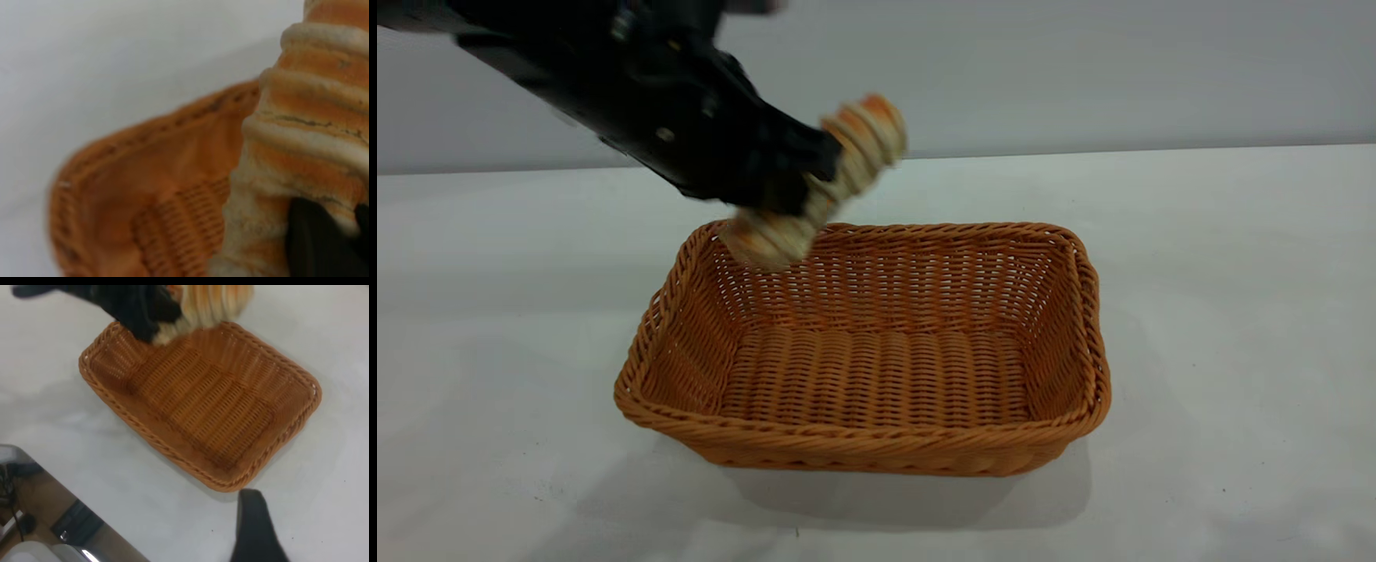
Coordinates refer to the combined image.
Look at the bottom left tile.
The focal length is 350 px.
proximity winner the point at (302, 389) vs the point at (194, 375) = The point at (302, 389).
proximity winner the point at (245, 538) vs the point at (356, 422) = The point at (245, 538).
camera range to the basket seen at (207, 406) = 544 mm.
